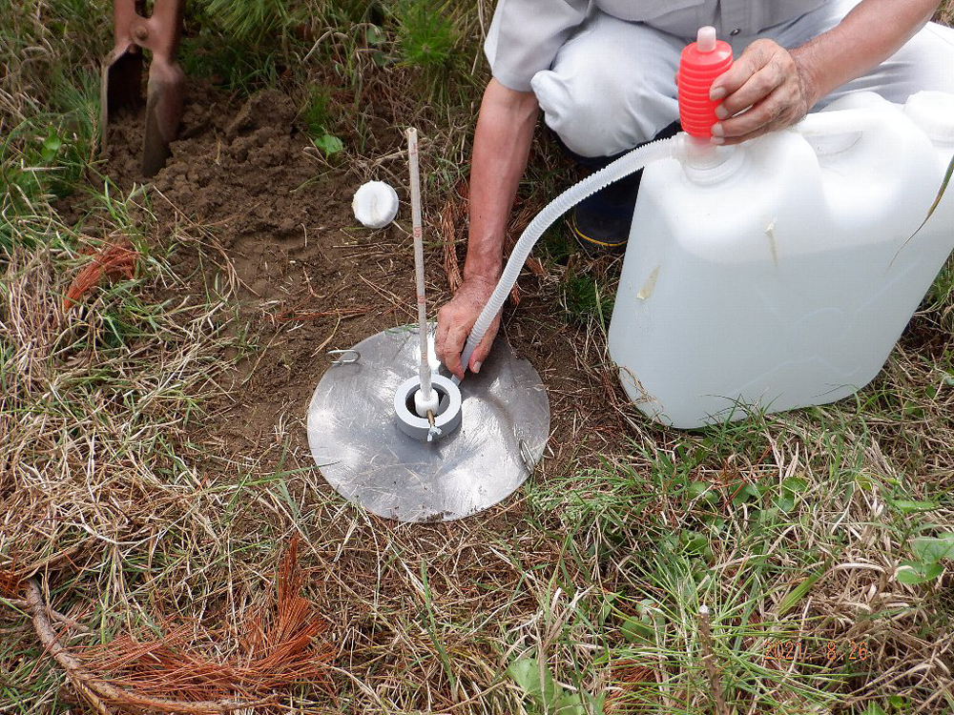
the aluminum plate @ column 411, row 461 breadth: 0.30 m
